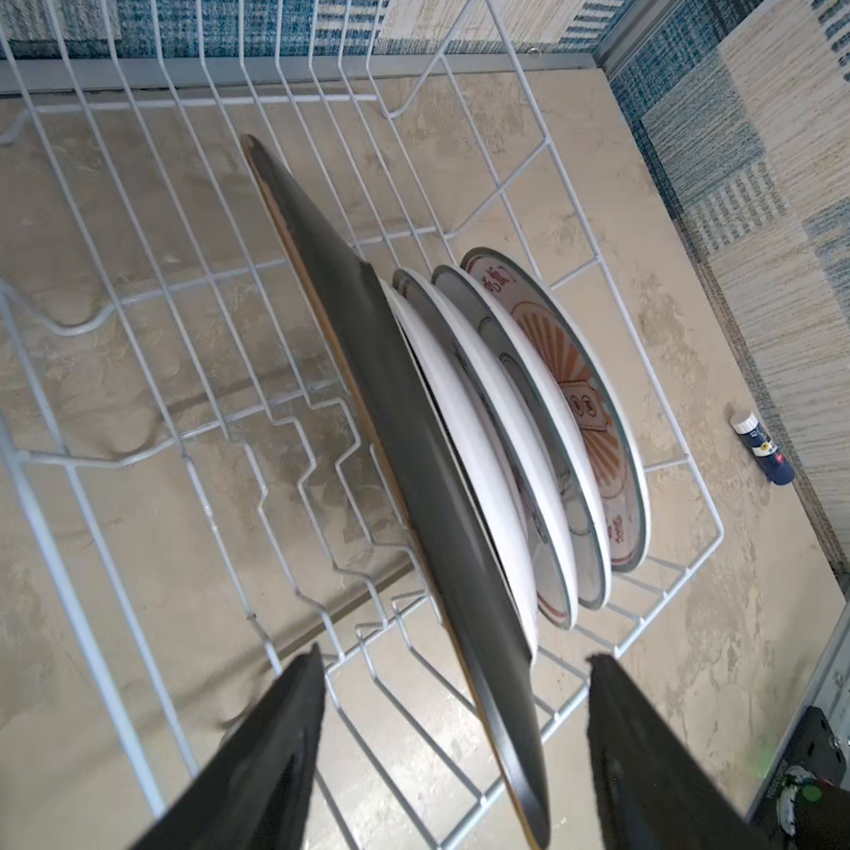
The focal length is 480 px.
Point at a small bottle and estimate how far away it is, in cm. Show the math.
Location: (773, 462)
Edges: (740, 415), (788, 483)
Span in the image = √((788 − 740)² + (483 − 415)²) = 83 px
Physical span ≈ 10.0 cm
Distance = focal length × physical span ÷ span in the image = 480 × 10.0 ÷ 83 = 57.8 cm
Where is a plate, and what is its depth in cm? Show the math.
Location: (541, 316)
Edges: (502, 254), (648, 547)
Span in the image = √((648 − 502)² + (547 − 254)²) = 327 px
Physical span ≈ 14.3 cm
Distance = focal length × physical span ÷ span in the image = 480 × 14.3 ÷ 327 = 21.0 cm
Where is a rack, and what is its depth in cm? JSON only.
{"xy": [380, 635], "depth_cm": 31.4}
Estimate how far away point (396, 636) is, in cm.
31.9
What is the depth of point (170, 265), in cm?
30.1
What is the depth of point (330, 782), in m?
0.281
